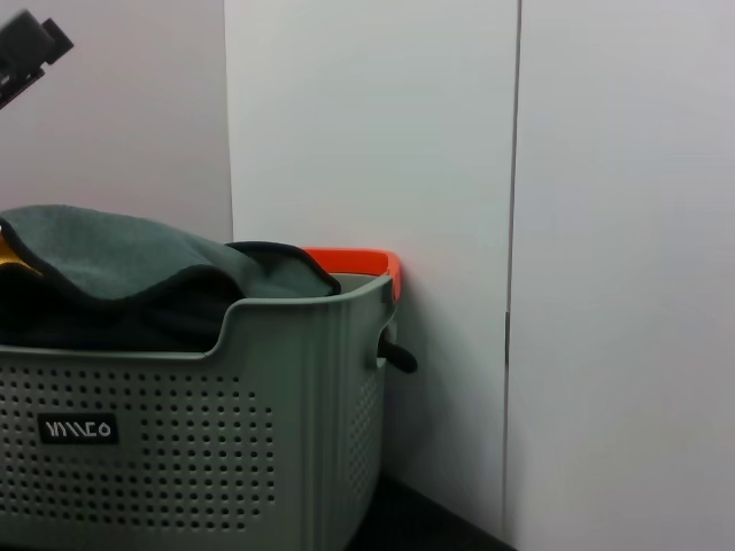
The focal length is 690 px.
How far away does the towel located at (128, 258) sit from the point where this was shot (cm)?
Around 49.9 cm

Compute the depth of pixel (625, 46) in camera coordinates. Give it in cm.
Around 45.7 cm

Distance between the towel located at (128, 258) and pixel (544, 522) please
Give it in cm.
Around 38.0 cm

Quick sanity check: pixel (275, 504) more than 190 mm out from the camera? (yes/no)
Yes

